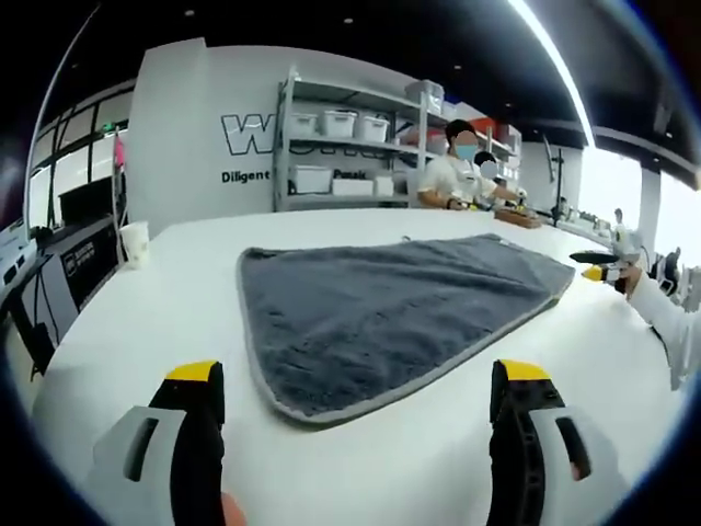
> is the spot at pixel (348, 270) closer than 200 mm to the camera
No.
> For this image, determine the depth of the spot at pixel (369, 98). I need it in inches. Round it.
80 in.
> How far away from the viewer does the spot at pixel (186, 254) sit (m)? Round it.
0.40 m.
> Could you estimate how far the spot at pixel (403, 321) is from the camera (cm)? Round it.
22 cm.
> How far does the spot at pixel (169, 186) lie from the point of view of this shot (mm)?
1728 mm.
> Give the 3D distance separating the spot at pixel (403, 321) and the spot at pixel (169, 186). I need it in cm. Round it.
261 cm.
